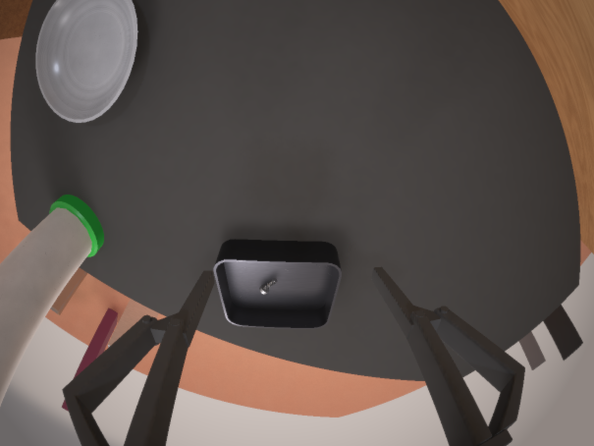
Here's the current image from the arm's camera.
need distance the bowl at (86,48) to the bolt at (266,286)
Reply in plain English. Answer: Going straight from the bowl at (86,48) to the bolt at (266,286) covers 31.7 centimeters.
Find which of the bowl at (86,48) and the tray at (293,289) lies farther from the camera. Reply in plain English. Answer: Between the bowl at (86,48) and the tray at (293,289), the more distant from the lens is the tray.
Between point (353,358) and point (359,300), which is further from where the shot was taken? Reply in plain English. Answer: Of point (359,300) and point (353,358), the more distant from the viewpoint is point (353,358).
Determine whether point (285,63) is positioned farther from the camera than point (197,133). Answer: nope
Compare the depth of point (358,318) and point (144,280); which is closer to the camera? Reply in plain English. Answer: From the camera's viewpoint, the closer of point (358,318) and point (144,280) is point (144,280).
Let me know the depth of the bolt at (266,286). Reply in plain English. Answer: From where the picture was taken, the bolt at (266,286) is about 28.2 centimeters away.
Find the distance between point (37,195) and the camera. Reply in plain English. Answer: The estimated depth of point (37,195) from the camera is 21.1 centimeters.
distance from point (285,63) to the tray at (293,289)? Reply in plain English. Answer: From point (285,63) to the tray at (293,289) it is 24.3 centimeters.
